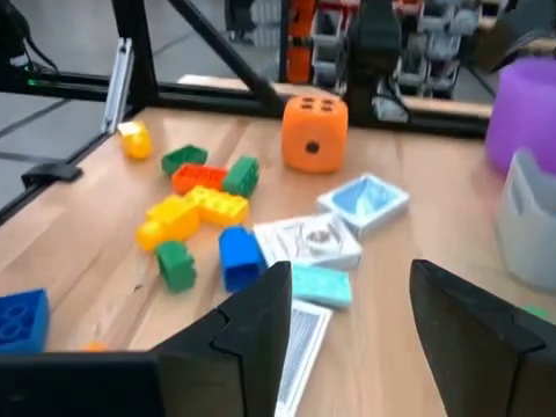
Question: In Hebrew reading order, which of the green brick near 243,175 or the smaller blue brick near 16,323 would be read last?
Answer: the smaller blue brick

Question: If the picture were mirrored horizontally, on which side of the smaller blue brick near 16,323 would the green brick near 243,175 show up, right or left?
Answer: left

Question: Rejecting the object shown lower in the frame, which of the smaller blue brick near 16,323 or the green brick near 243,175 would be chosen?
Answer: the green brick

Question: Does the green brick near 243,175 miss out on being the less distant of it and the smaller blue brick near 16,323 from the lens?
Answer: yes

